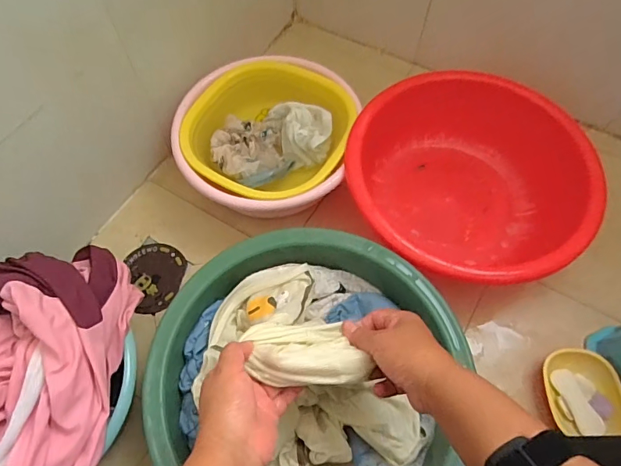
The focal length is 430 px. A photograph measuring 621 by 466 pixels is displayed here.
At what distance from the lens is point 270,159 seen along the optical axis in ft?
2.339

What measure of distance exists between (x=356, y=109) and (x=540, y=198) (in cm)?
34.7

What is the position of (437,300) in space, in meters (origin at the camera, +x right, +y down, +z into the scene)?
(0.155, 0.083, 0.543)

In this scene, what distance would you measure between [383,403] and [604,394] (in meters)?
0.322

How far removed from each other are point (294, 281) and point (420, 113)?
0.465 metres

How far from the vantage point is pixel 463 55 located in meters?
0.941

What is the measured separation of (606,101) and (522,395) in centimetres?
55.8

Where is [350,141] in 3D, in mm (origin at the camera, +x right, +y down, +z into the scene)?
(60, -141, 672)

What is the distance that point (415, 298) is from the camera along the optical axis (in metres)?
0.561

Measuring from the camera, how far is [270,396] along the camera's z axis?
1.346ft

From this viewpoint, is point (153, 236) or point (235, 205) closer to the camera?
point (235, 205)

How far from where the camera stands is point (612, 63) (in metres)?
0.790

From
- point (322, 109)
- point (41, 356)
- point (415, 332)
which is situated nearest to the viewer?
point (415, 332)

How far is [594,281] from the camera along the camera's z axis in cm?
75.5

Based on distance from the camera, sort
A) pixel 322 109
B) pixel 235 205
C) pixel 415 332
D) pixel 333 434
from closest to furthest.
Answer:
pixel 415 332
pixel 333 434
pixel 235 205
pixel 322 109

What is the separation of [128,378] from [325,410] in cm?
24.9

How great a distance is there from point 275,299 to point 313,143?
0.931 ft

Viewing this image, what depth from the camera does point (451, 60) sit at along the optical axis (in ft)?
3.118

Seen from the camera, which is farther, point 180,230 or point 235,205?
point 180,230

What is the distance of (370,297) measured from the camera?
1.983 ft

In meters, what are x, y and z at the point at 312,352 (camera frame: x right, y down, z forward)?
(0.001, 0.112, 0.410)

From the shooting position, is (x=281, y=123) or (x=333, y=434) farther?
(x=281, y=123)

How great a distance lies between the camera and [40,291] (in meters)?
0.462
